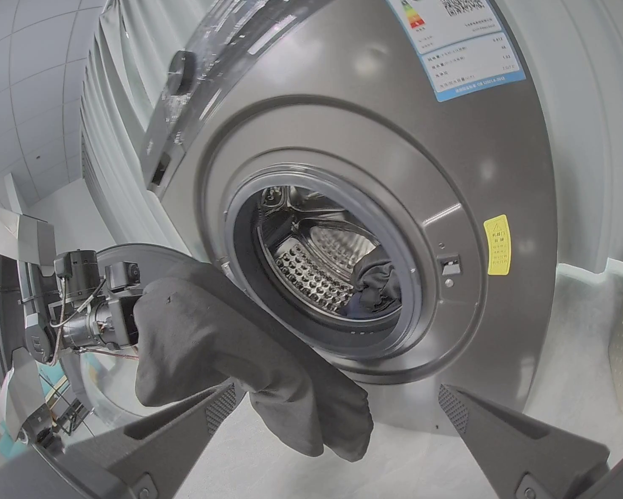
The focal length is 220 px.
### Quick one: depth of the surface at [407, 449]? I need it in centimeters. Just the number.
35.5

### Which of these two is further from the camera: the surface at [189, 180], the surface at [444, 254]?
surface at [189, 180]

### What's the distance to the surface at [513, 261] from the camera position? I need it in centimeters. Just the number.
14.2

